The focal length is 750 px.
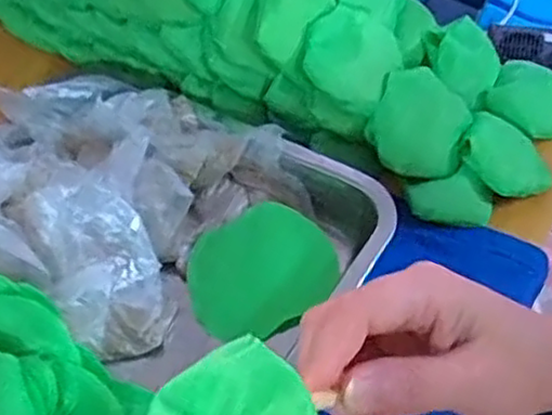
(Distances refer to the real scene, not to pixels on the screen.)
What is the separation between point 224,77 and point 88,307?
0.186 metres

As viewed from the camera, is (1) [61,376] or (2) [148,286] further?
(2) [148,286]

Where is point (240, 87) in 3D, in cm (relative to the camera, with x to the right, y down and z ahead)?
(-2.3, -8.1, 52.5)

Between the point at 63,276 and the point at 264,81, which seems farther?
the point at 264,81

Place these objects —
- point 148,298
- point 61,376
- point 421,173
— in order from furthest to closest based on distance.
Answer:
point 421,173 → point 148,298 → point 61,376

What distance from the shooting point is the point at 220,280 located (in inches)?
17.88

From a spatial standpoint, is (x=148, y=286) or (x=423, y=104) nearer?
(x=148, y=286)

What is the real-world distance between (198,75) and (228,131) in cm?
6.1

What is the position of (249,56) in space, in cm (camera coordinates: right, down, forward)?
(-1.6, -9.9, 50.9)

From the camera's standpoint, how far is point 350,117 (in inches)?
19.54

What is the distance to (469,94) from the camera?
53.3 cm

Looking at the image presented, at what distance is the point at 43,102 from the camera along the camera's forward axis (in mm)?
504

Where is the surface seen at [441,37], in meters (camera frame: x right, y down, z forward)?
(0.121, -0.124, 0.546)

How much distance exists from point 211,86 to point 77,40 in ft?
0.394

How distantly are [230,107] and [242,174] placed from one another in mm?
67

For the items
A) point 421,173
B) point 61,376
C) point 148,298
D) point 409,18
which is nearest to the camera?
point 61,376

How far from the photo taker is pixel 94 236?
45.1 cm

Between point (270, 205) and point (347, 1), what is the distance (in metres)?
0.153

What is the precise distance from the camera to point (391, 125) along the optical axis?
497 mm

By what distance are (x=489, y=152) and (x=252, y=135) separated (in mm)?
162

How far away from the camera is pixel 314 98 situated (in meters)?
0.495

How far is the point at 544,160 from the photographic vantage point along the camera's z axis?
53.1 centimetres

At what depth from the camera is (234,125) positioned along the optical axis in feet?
1.650
